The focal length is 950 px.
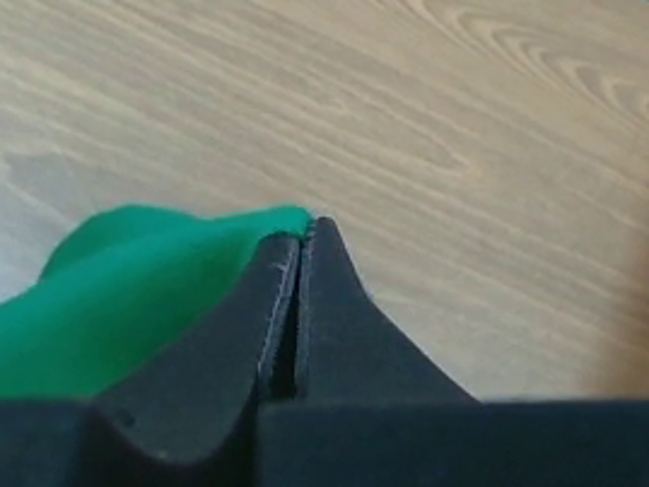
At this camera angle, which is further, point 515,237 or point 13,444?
point 515,237

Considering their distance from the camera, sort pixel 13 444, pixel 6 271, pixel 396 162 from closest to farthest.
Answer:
pixel 13 444
pixel 6 271
pixel 396 162

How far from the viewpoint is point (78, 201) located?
44.1cm

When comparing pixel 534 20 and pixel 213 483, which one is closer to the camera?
pixel 213 483

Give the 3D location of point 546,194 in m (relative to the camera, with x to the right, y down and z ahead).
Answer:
(0.109, -0.025, 0.465)

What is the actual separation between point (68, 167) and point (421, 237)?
0.169 m

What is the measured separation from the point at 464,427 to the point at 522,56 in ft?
1.538

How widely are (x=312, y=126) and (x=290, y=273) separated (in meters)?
0.345

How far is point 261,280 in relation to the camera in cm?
11.8

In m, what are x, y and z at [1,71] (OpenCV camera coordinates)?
(-0.156, -0.083, 0.451)

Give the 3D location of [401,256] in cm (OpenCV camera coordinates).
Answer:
(3.6, 0.5, 45.1)

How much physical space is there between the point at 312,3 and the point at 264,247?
36.3 centimetres

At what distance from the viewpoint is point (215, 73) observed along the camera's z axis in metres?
0.463

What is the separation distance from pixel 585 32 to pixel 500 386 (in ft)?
0.625

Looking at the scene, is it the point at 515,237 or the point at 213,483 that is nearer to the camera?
the point at 213,483

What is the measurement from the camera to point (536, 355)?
446 mm

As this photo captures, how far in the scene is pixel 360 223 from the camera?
45.3 centimetres

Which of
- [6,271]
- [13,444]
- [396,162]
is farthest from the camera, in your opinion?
[396,162]

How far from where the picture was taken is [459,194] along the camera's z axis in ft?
1.512

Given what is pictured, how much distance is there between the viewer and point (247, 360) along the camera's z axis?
9.3 centimetres

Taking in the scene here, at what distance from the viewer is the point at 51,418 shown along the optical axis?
3.7cm

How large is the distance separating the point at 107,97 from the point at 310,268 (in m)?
0.355

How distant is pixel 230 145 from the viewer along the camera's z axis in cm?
45.5
